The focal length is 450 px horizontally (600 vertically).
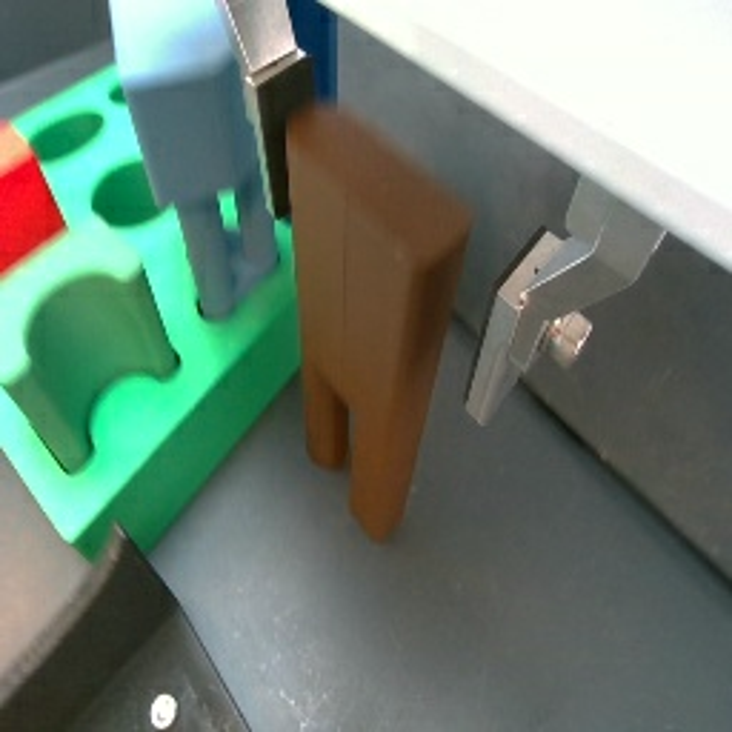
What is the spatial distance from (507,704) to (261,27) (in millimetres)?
229

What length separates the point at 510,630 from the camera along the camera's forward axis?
8.62 inches

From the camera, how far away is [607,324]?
0.829 ft

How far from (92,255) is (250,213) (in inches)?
2.83

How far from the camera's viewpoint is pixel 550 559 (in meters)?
0.236

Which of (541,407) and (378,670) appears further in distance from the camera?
(541,407)

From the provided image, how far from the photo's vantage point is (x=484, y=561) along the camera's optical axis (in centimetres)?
23.4

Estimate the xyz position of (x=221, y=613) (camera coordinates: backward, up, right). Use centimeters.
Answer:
(-21.7, -9.1, -6.6)

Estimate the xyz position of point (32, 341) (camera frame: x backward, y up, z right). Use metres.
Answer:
(-0.167, 0.007, -0.122)

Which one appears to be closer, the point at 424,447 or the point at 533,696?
the point at 533,696

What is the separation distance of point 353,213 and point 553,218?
0.188 meters

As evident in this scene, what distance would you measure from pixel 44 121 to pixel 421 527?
0.324m

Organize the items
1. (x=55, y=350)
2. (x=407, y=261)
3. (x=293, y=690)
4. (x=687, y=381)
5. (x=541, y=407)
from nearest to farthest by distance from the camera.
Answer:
(x=407, y=261), (x=55, y=350), (x=293, y=690), (x=687, y=381), (x=541, y=407)

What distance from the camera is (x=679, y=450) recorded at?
23.6 centimetres

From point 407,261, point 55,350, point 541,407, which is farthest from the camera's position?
point 541,407

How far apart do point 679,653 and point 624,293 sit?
0.461 ft

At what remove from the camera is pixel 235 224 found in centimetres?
26.6

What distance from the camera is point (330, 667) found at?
20.8cm

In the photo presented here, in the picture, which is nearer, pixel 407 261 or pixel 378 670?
pixel 407 261

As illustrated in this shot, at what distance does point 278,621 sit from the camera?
0.709 feet

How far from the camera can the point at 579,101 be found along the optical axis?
72 millimetres

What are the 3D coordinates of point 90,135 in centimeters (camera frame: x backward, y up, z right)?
(-32.6, 12.7, -19.7)

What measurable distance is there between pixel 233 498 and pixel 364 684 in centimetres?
9.8
